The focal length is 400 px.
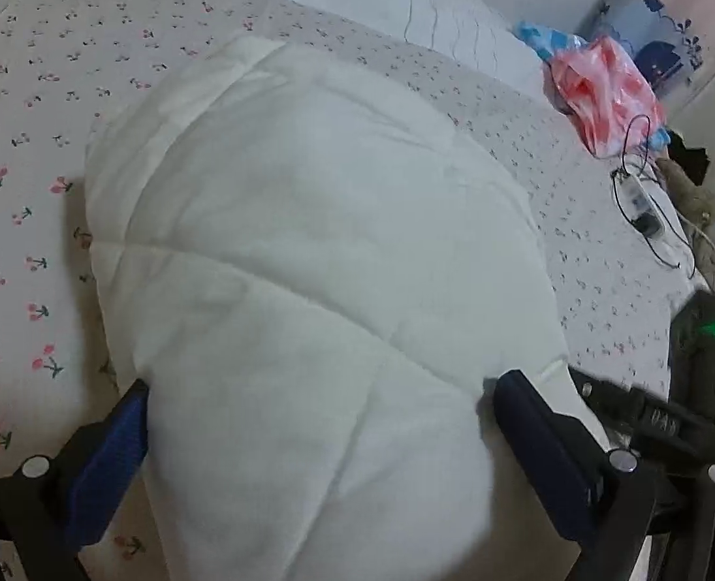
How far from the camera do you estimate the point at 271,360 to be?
102 mm

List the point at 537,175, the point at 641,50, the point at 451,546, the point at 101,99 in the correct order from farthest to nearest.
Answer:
the point at 641,50
the point at 537,175
the point at 101,99
the point at 451,546

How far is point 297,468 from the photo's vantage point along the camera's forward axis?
90 mm

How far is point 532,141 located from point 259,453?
62.0 cm

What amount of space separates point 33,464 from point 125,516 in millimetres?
83

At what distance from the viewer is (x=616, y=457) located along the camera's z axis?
0.229 ft

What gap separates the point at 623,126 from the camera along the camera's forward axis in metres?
0.76

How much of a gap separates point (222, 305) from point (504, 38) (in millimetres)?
914

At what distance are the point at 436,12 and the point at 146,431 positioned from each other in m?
0.81

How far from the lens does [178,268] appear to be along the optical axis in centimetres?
11.6

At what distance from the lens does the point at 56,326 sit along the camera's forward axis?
0.15 meters

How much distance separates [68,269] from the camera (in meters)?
0.17

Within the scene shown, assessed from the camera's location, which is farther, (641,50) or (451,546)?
(641,50)

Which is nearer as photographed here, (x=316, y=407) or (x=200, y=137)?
(x=316, y=407)

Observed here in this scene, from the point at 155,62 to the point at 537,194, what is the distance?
0.46 meters

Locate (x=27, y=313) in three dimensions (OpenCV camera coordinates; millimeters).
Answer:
(-155, 14, 143)

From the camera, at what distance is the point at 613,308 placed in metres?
0.42

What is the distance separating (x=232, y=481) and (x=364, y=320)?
5.6cm

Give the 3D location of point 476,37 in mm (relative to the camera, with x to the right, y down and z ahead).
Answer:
(250, -503, 670)

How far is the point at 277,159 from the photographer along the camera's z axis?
0.12 metres

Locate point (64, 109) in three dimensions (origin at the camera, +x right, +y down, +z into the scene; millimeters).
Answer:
(-203, -125, 205)

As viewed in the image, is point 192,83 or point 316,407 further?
point 192,83

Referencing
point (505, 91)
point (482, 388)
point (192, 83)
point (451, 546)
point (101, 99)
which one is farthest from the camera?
point (505, 91)
